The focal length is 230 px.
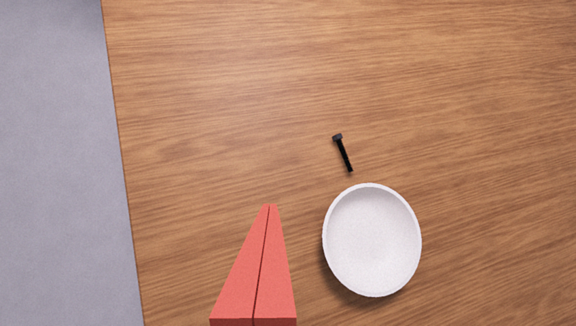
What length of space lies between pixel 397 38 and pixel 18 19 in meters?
1.174

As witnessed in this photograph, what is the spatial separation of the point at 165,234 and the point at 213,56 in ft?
0.520

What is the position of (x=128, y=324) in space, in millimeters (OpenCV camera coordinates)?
(-451, 456, 655)

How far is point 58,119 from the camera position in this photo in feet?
2.377

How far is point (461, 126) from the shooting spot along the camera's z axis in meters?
0.254

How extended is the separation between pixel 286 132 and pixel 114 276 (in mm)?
769

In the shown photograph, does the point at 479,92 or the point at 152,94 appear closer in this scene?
the point at 152,94

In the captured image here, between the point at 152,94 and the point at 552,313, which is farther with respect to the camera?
the point at 552,313

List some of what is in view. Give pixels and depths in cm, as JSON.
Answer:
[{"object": "bolt", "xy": [342, 151], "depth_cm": 21.2}, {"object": "bowl", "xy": [371, 240], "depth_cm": 20.2}]

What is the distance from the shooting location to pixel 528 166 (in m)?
0.262

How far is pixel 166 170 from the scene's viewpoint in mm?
184

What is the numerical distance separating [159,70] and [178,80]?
0.018m

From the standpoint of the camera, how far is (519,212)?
0.246m

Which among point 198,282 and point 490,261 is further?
point 490,261

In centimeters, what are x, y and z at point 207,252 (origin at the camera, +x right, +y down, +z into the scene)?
(-6.2, 6.9, 17.8)

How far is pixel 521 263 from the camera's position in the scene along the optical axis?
0.766ft

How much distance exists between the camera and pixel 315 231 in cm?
19.8

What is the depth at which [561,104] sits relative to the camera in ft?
0.966
